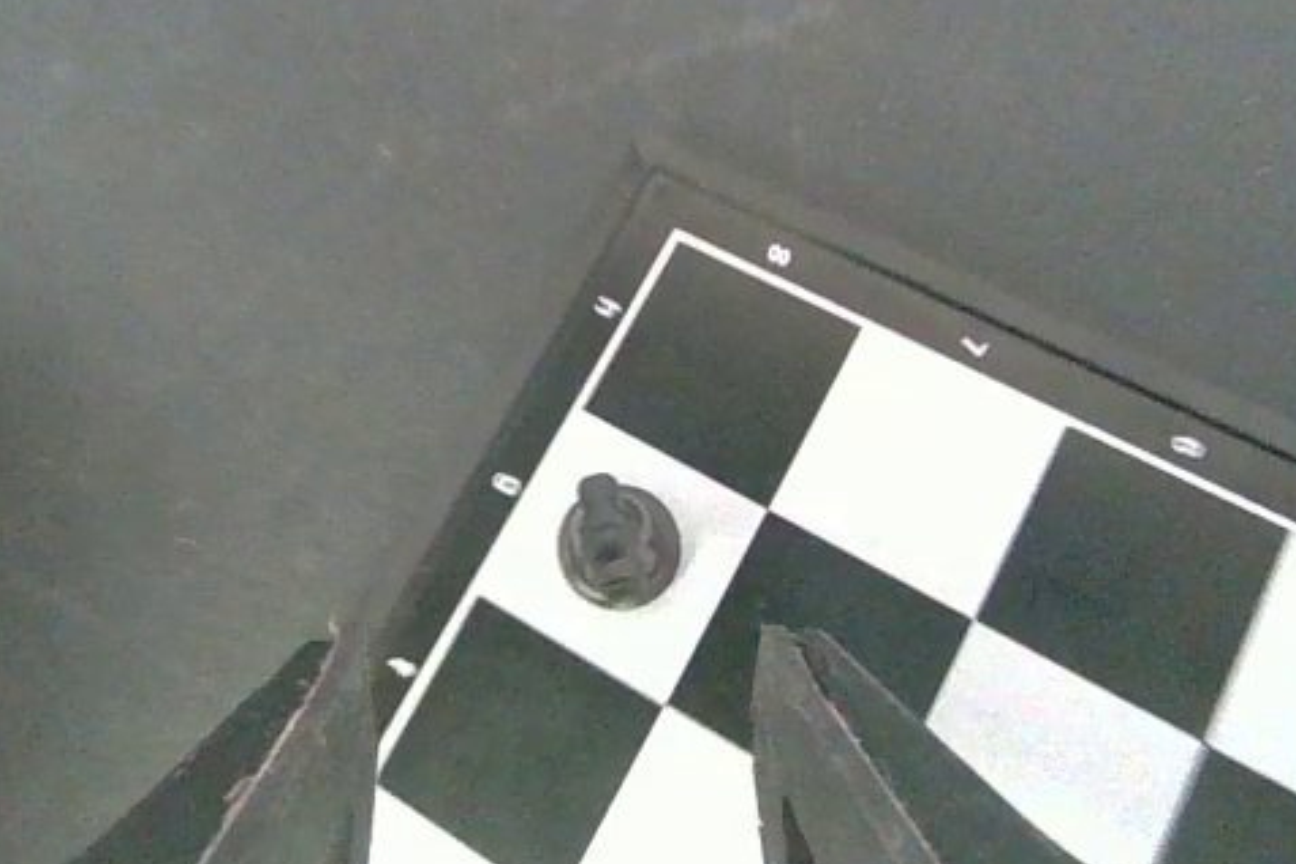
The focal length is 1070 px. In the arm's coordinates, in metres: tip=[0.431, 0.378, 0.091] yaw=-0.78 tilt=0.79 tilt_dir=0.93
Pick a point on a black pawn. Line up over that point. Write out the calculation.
Black pawn: at (618, 547)
Where the gripper would land: (618, 689)
Gap right in the picture ≈ 0.002 m
Gap up in the picture ≈ 0.018 m
Picture right, in the arm's axes = (cos(yaw), sin(yaw)) = (cos(-0.78), sin(-0.78)) = (0.711, -0.703)
Picture up, in the arm's axes = (-sin(yaw), cos(yaw)) = (0.703, 0.711)
Move = gap right × picture right + gap up × picture up = 0.002 × (0.711, -0.703) + 0.018 × (0.703, 0.711) = (0.014, 0.011) m
Goal = tip + move = (0.431, 0.378) + (0.014, 0.011) = (0.445, 0.389) m
Length of the move = √(0.014² + 0.011²) = 0.018 m
Already lined up (within 0.02 m)? 0.018 < 0.02, so yes
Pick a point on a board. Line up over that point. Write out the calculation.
Board: at (1137, 601)
Where the gripper would land: (618, 689)
Gap right in the picture ≈ 0.072 m
Gap up in the picture ≈ 0.011 m
Picture right, in the arm's axes = (cos(yaw), sin(yaw)) = (cos(-0.78), sin(-0.78)) = (0.711, -0.703)
Picture up, in the arm's axes = (-sin(yaw), cos(yaw)) = (0.703, 0.711)
Move = gap right × picture right + gap up × picture up = 0.072 × (0.711, -0.703) + 0.011 × (0.703, 0.711) = (0.059, -0.043) m
Goal = tip + move = (0.431, 0.378) + (0.059, -0.043) = (0.490, 0.335) m
Length of the move = √(0.059² + (-0.043)²) = 0.073 m
Already lined up (within 0.02 m)? 0.073 ≥ 0.02, so no
